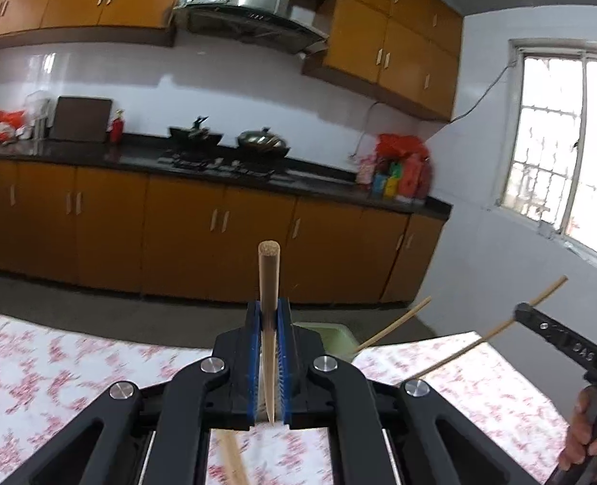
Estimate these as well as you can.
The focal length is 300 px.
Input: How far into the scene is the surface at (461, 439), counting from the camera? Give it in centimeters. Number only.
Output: 4.8
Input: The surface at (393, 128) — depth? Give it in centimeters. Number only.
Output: 219.9
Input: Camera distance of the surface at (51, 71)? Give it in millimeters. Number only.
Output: 1189
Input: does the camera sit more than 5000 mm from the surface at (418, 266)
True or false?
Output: False
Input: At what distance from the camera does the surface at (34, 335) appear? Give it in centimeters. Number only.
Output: 33.2
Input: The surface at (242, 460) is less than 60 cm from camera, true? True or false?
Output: True
